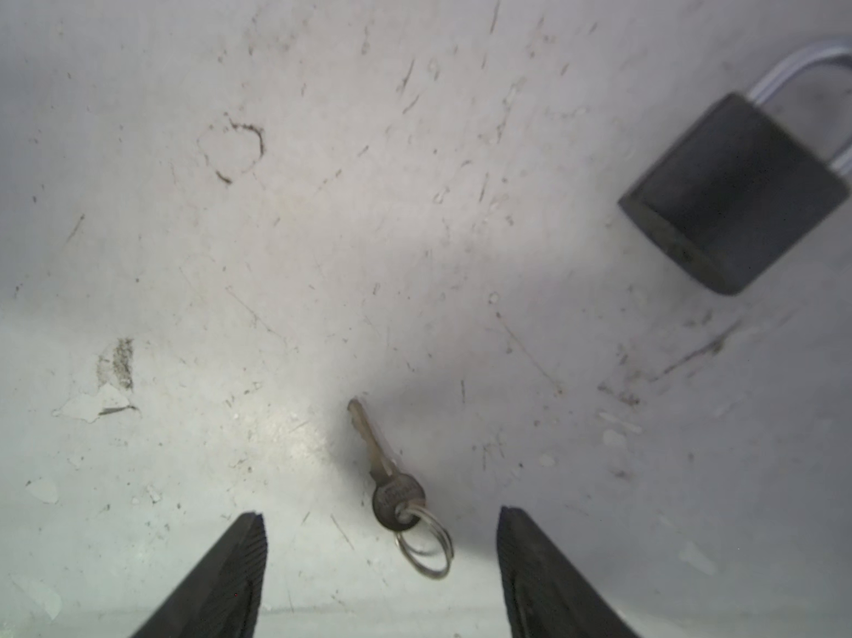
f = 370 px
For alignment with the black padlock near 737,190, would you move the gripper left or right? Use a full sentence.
In the photo, the black padlock near 737,190 is found to the right of the gripper.
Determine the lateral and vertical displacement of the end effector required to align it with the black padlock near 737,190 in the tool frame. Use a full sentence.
In the gripper's frame, pointing the fingers straight at the black padlock near 737,190 calls for a shift of 0.080 m right and 0.075 m up.
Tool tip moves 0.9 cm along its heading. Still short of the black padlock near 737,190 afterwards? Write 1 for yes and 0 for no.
1
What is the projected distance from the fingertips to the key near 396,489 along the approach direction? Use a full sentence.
Along where the gripper points, the separation between its tips and the key near 396,489 is 0.017 m.
